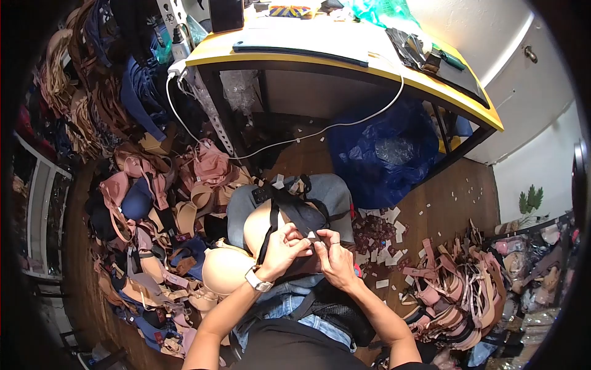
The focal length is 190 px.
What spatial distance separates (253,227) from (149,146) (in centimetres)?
57.9

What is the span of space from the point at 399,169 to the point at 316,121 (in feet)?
1.956

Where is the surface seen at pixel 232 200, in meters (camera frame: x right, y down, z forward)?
(-0.196, 0.044, 0.541)

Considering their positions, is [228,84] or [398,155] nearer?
[228,84]

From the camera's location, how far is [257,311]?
37.5 cm

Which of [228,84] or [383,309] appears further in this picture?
[228,84]

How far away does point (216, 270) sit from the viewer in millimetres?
371

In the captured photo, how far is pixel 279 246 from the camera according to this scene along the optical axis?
0.338 m

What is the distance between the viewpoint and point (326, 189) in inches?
20.66

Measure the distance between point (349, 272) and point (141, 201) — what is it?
0.765 meters

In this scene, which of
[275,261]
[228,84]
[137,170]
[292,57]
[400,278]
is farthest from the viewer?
[400,278]

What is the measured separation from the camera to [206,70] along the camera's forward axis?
0.306 metres

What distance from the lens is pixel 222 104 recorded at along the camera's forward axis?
1.368 feet

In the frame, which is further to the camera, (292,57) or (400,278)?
(400,278)

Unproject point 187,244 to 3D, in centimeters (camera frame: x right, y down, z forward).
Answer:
(-45.4, 24.2, 65.0)

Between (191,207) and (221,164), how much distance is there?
22.7 cm

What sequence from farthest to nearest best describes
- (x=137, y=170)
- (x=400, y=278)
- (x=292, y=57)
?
1. (x=400, y=278)
2. (x=137, y=170)
3. (x=292, y=57)

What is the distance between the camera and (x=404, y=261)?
2.618ft

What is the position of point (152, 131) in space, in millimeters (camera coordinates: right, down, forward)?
(-524, -193, 508)

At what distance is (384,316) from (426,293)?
2.123ft

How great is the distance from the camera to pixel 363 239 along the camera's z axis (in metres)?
0.807

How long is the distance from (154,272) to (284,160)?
81.7 centimetres

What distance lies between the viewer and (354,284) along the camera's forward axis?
323mm
